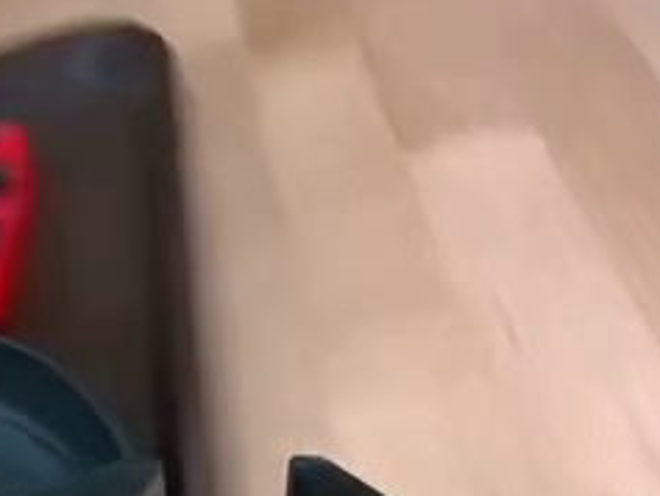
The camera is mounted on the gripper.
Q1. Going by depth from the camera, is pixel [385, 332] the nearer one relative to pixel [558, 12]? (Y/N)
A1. Y

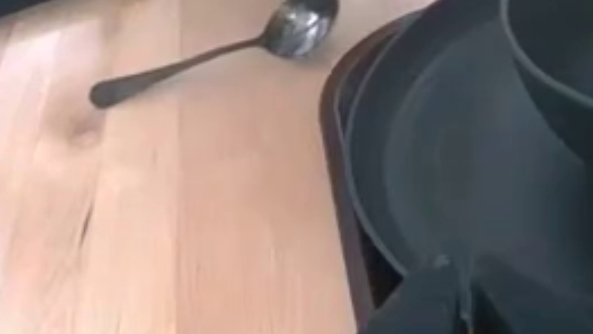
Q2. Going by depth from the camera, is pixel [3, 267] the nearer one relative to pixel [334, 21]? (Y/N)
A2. Y

